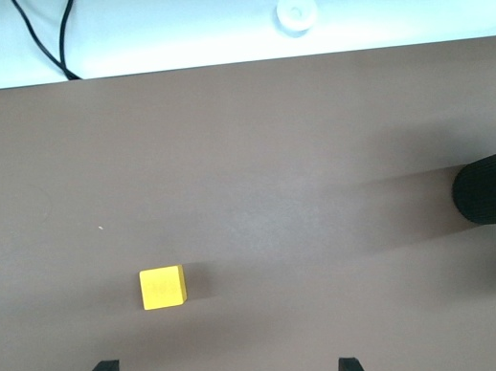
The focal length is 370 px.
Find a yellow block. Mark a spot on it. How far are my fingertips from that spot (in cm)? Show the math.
Where the fingertips would meet: at (229, 365), depth ≈ 16.4 cm
Yellow block: at (163, 286), depth ≈ 46.8 cm
Ahead = object depth − fingertip depth = 46.8 − 16.4 = 30.4 cm
Right of the fingertips ≈ -10.4 cm
Down from the fingertips ≈ 1.0 cm
Distance = √(ahead² + right² + down²) = √(30.4² + (-10.4)² + 1.0²) = 32.1 cm
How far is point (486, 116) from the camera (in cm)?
56.5
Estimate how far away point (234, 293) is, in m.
0.523
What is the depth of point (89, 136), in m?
0.521
